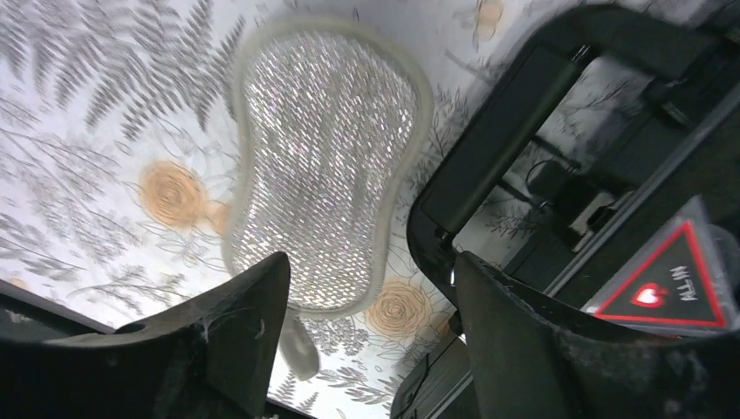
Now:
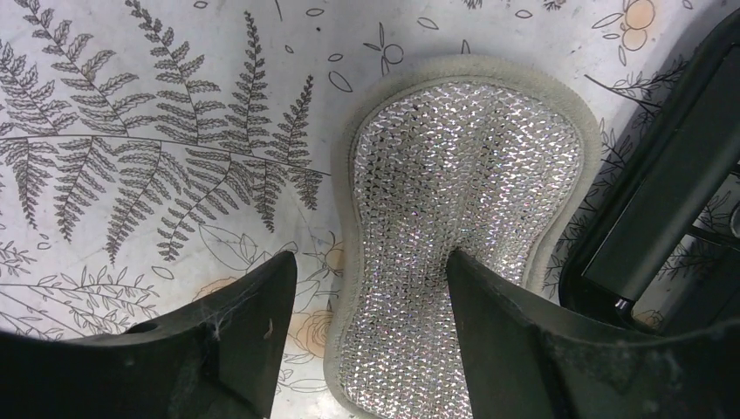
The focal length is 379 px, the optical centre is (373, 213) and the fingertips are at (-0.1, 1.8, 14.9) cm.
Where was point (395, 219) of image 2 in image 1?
[278, 132]
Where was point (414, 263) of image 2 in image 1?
[292, 172]
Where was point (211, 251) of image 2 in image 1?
[159, 138]
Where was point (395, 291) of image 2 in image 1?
[275, 191]
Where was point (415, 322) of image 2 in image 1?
[293, 221]
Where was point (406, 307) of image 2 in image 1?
[285, 206]
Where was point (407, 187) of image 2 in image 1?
[291, 106]
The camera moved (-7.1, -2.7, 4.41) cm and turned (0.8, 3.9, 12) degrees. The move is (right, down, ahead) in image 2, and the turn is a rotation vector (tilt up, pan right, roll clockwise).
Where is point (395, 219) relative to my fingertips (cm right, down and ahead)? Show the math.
Same point in image 1: (278, 132)
Lens distortion: small
Corrected for the turn = (278, 132) rotated by (-0.8, -3.9, -12) degrees = (236, 160)
Parallax in x = 236 - 395 = -159 px
Pixels from centre = 236 - 373 = -137 px
Depth = (focal length * move right - pixels from centre * move ahead) / parallax = (379 * (-7.1) - (-137) * 4.41) / (-159) = (-2690.9 - (-604.17)) / (-159) = -2086.73 / (-159) = 13.1 cm
Right of the camera = (x - centre x) * depth / focal length = (395 - 373) * 13.1 / 379 = 0.8 cm
Down from the camera = (y - centre y) * depth / focal length = (219 - 213) * 13.1 / 379 = 0.2 cm
Offset = (right, down, depth) - fingertips = (0.8, 0.2, 13.1) - (-0.1, 1.8, 14.9) = (0.9, -1.6, -1.8) cm
Would closing now pinch that exact spot? no
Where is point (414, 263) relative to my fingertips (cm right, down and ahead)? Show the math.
Same point in image 1: (292, 172)
Lens distortion: small
Corrected for the turn = (292, 172) rotated by (-0.8, -3.9, -12) degrees = (259, 197)
Parallax in x = 259 - 414 = -155 px
Pixels from centre = 259 - 373 = -114 px
Depth = (focal length * move right - pixels from centre * move ahead) / parallax = (379 * (-7.1) - (-114) * 4.41) / (-155) = (-2690.9 - (-502.74)) / (-155) = -2188.16 / (-155) = 14.1 cm
Right of the camera = (x - centre x) * depth / focal length = (414 - 373) * 14.1 / 379 = 1.5 cm
Down from the camera = (y - centre y) * depth / focal length = (263 - 213) * 14.1 / 379 = 1.9 cm
Offset = (right, down, depth) - fingertips = (1.5, 1.9, 14.1) - (-0.1, 1.8, 14.9) = (1.6, 0.1, -0.8) cm
Would closing now pinch that exact spot? yes
